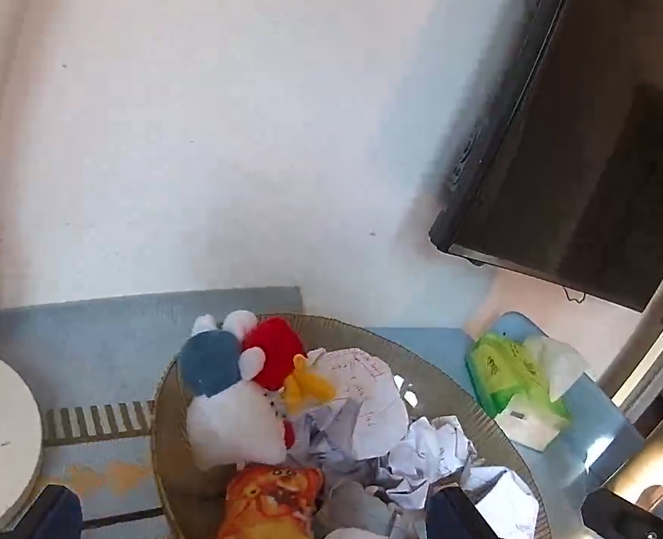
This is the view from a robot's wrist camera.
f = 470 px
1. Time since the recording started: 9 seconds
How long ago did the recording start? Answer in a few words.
9 seconds
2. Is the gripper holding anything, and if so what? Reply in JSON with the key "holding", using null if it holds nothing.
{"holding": null}
3. So how far away from us is the spot seen at (x=179, y=463) in this picture? No need to be exact.
8 inches
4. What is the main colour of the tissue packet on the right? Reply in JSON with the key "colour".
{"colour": "green"}
5. How far is the point at (x=447, y=417) from me, looking through this camera? No need to be exact.
13 inches
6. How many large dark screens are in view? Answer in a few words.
one screen
